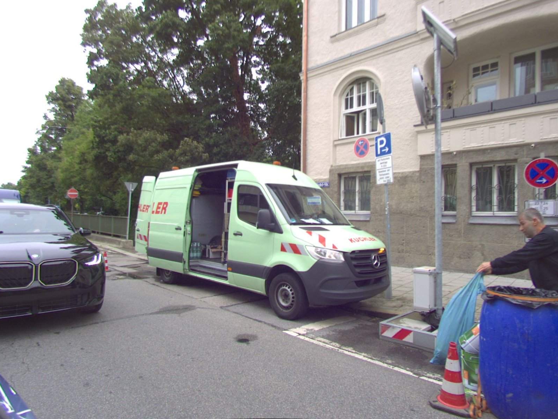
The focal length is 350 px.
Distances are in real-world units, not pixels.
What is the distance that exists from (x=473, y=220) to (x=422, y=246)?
4.66 feet

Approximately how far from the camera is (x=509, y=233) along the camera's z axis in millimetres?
8304

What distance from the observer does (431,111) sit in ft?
15.1

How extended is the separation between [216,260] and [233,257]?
1.55 m

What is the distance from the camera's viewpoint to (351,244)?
4.99 meters

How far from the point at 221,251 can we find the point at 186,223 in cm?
108

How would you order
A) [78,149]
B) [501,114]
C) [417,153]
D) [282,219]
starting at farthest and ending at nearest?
[78,149] > [417,153] > [501,114] > [282,219]

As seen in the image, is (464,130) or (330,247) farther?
(464,130)

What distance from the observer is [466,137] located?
8.92m

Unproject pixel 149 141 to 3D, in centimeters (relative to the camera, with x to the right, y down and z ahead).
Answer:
(-738, -375, 1964)

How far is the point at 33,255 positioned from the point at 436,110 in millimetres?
5581

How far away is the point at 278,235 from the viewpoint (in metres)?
5.39

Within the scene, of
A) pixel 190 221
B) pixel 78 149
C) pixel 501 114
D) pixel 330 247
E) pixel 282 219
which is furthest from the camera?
pixel 78 149

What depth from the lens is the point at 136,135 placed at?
20.8 metres

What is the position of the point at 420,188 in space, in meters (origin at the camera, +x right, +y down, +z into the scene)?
(3.90, -0.56, 9.70)

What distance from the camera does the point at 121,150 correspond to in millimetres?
20000

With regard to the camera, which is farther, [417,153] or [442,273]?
[417,153]

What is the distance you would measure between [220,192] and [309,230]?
343 cm

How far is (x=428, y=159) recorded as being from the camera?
959cm

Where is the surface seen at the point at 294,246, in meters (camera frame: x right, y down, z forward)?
(0.23, 0.53, 5.15)

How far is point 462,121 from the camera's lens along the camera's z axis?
923cm

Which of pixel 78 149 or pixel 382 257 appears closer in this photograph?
pixel 382 257

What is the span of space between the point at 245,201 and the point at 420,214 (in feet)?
18.8
